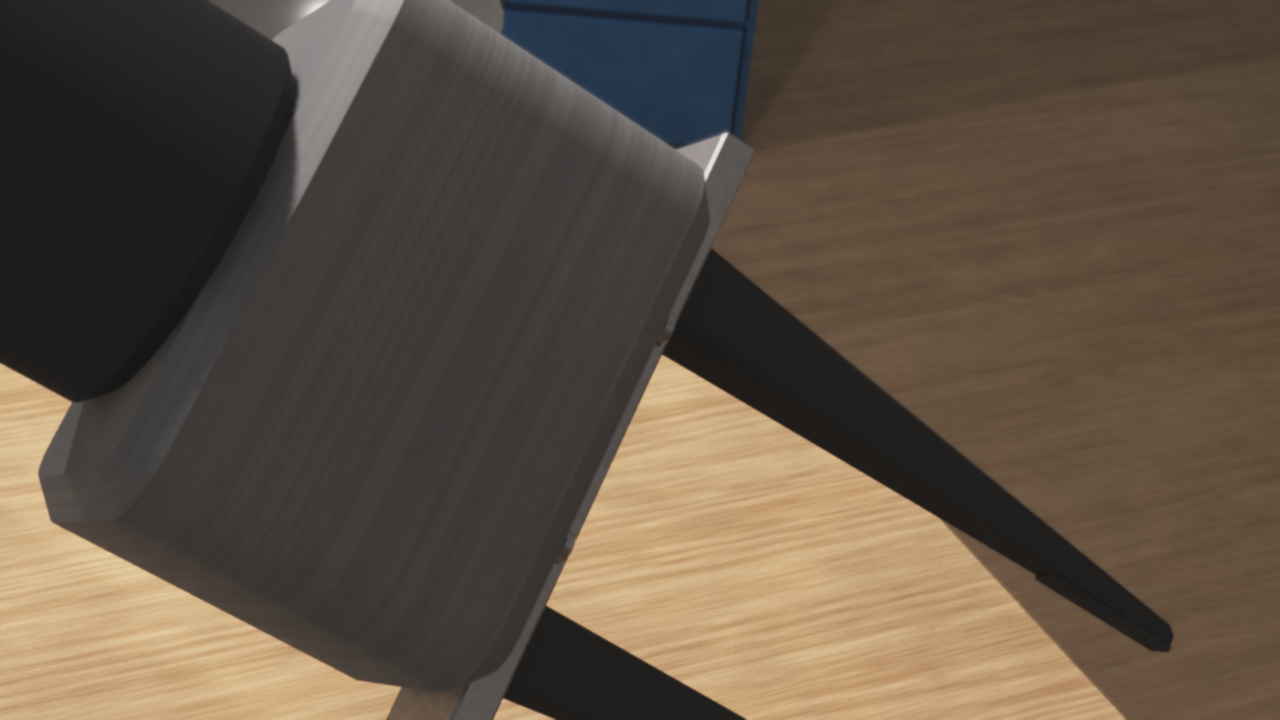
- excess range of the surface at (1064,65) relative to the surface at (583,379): 285.2 cm
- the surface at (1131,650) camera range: 205.7 cm
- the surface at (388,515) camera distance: 29.0 cm
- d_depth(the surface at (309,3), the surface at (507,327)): 57.6 cm
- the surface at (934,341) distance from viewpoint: 248.7 cm
